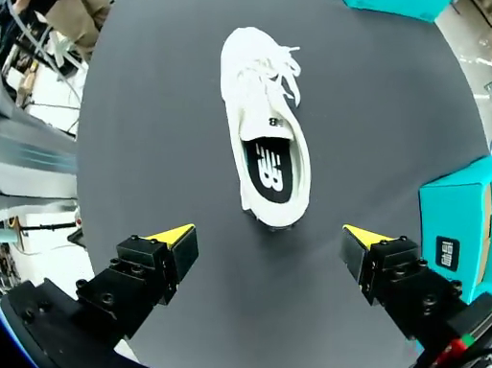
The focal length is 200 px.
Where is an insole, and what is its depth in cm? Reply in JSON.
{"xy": [269, 158], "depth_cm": 24.8}
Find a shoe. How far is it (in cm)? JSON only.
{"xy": [284, 187], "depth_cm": 24.4}
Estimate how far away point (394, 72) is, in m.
0.309
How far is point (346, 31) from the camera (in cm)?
32.3
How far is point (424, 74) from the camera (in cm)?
31.2
